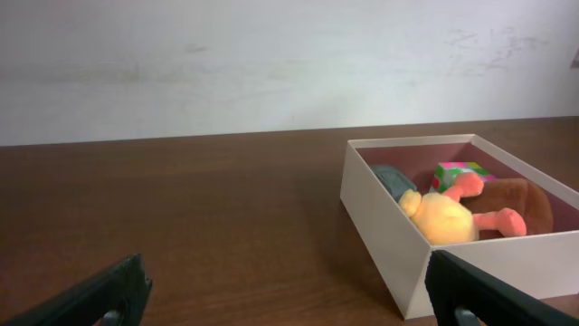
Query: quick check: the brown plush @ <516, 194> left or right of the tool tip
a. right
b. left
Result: a
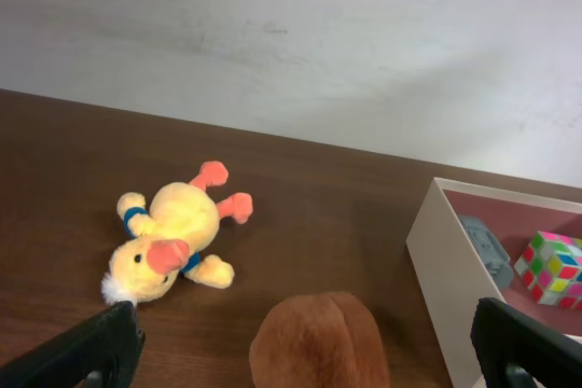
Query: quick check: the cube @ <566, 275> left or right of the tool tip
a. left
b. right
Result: b
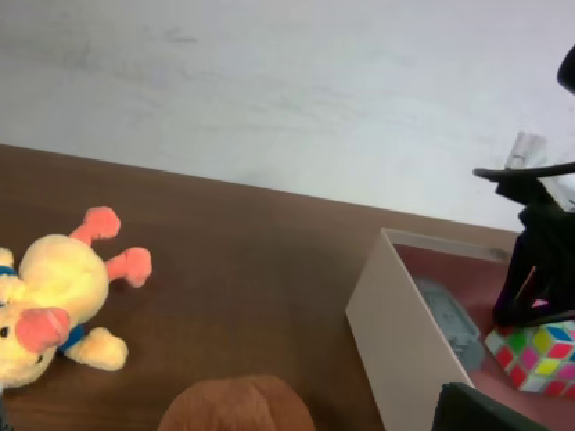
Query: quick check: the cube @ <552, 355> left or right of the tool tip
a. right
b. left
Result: a
